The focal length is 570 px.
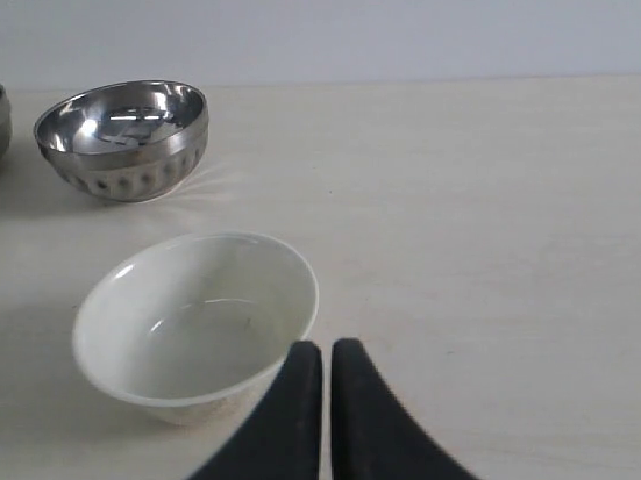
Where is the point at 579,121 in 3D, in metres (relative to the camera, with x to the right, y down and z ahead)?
(0.262, -0.120, 0.577)

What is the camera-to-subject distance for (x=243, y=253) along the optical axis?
34.9 centimetres

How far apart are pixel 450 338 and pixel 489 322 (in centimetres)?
2.9

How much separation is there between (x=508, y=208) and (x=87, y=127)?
0.376 metres

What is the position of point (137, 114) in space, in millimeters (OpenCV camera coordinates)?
(-172, -119, 544)

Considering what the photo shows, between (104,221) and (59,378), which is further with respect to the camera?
(104,221)

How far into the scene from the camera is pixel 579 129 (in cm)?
56.3

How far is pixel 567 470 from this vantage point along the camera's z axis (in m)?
0.282

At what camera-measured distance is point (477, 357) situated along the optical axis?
34.0 cm

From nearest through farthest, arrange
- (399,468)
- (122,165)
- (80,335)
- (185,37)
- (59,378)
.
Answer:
(399,468) → (80,335) → (59,378) → (122,165) → (185,37)

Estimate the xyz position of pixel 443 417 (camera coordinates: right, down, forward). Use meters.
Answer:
(0.066, 0.095, 0.308)

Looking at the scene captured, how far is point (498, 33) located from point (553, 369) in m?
0.442

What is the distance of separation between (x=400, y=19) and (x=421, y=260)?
13.70 inches

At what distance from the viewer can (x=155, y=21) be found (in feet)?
2.171

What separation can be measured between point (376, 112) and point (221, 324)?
0.343 metres

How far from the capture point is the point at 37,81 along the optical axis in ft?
2.369

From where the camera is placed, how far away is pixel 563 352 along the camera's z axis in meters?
0.338

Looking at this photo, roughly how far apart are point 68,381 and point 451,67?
0.530m

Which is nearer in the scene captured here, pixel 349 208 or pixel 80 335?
pixel 80 335

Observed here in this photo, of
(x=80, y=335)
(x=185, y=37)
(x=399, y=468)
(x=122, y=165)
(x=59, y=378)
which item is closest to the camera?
(x=399, y=468)

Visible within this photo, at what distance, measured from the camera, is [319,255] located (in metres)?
0.424

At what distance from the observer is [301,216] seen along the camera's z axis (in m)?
0.466
